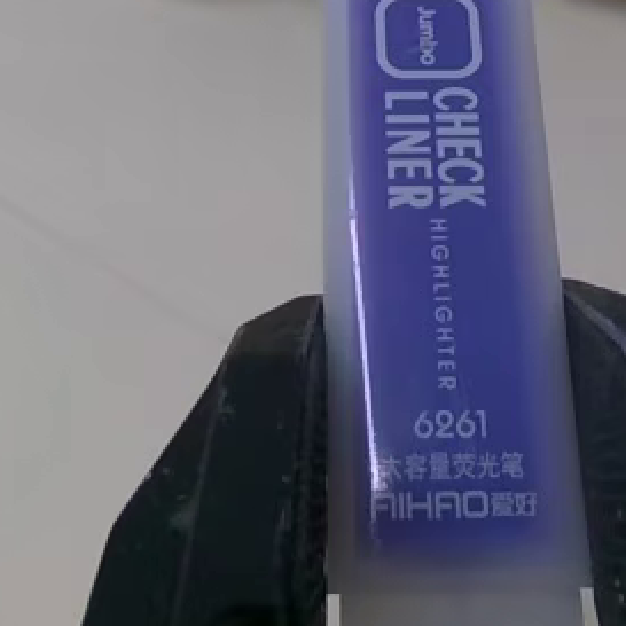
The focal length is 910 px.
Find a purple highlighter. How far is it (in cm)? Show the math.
Position in the image: (434, 184)
Edge pixels: (327, 201), (550, 199)
Apparent size = √((550 − 327)² + (201 − 199)²) = 223 px
Physical size ≈ 2.4 cm
Depth = focal length × physical size / apparent size = 910 × 2.4 / 223 = 9.8 cm
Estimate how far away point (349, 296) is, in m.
0.090
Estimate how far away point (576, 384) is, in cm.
8.8
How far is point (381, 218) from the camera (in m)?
0.093
